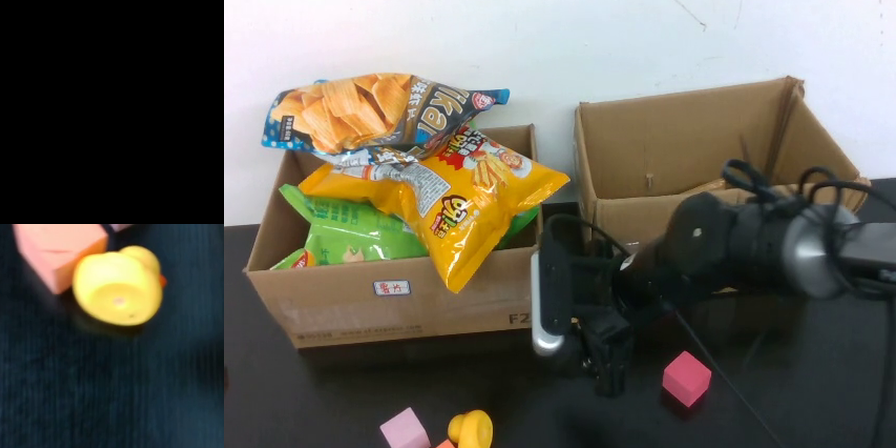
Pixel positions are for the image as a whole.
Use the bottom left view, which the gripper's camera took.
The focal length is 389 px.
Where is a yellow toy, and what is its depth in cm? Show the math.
Location: (119, 289)
Edge pixels: (109, 251), (125, 325)
Size in the image = sqrt((125 - 109)^2 + (325 - 251)^2) = 76 px
Physical size ≈ 4.6 cm
Distance from the camera = focal length * physical size / size in the image = 389 * 4.6 / 76 = 23.5 cm
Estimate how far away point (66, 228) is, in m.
0.217
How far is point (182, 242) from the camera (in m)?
0.265
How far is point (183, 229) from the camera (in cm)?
26.7
